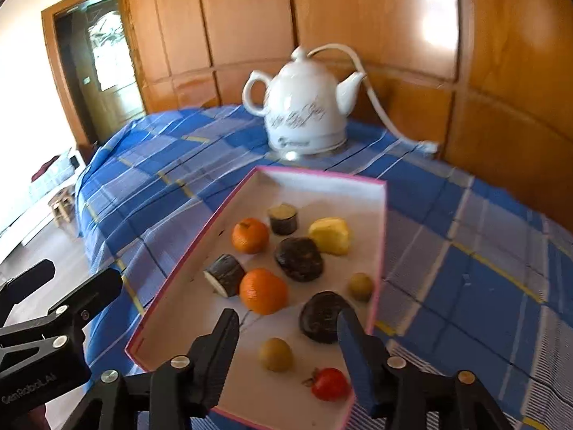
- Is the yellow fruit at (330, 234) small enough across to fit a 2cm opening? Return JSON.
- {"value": false}
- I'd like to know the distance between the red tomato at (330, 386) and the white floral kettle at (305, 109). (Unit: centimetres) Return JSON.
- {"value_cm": 37.8}
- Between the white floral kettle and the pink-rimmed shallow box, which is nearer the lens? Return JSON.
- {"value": "pink-rimmed shallow box"}
